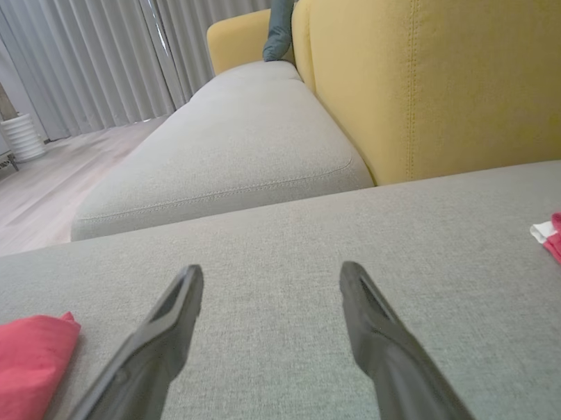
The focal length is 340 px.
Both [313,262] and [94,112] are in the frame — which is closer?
[313,262]

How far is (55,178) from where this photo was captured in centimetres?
227.7

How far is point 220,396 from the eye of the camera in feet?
0.565

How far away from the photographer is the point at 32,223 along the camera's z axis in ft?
5.160

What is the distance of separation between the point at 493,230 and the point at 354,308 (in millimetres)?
230

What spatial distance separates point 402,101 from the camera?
0.491 meters

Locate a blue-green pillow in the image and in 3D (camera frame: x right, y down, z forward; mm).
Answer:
[279,25], at (-7, -1117, 2199)

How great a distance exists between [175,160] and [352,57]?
0.392 meters

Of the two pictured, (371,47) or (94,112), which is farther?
(94,112)

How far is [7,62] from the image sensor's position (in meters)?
3.231

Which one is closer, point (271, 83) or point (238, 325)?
point (238, 325)

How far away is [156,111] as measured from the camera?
3.640m

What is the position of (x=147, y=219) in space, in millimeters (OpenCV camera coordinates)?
(-227, 17, 574)

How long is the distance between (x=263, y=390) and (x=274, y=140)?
548mm

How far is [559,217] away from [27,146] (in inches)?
145.40

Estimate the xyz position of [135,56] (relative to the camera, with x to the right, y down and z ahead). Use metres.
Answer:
(-1.407, -1.480, 3.407)

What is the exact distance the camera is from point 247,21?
2481 mm

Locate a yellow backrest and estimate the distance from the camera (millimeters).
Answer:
(446, 59), 440 millimeters

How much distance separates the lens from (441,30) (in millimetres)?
429
